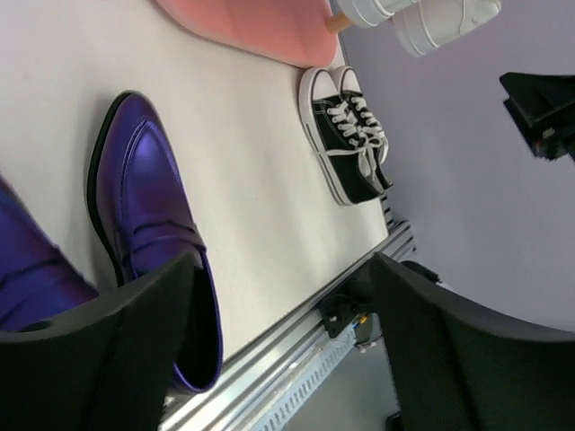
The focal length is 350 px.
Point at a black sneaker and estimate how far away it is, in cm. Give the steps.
Position in the image: (344, 148)
Edge pixels: (314, 68), (370, 200)
Apparent size = √((370 − 314)² + (200 − 68)²) = 143 px
True size ≈ 25.2 cm
Distance from the camera = focal length × true size ÷ apparent size = 350 × 25.2 ÷ 143 = 61.7 cm
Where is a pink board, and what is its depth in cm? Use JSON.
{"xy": [284, 30], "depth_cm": 57.0}
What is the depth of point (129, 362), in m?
0.086
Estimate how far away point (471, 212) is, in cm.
80.3
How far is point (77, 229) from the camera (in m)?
0.337
